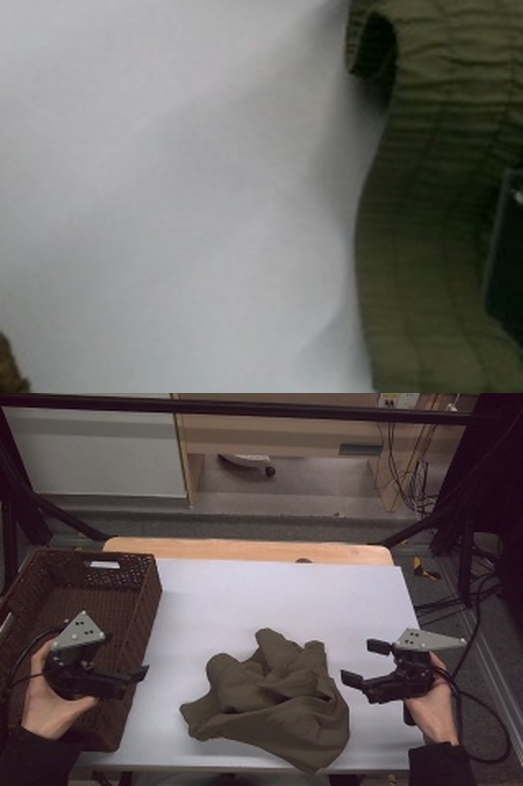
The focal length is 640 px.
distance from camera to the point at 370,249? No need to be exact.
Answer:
Approx. 28 centimetres.
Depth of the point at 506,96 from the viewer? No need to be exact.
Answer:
Approx. 25 centimetres.
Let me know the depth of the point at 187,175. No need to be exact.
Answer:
Approx. 29 centimetres.
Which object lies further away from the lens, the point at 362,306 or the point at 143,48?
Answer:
The point at 143,48.
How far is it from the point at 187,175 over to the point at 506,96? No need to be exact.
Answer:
Approx. 13 centimetres.
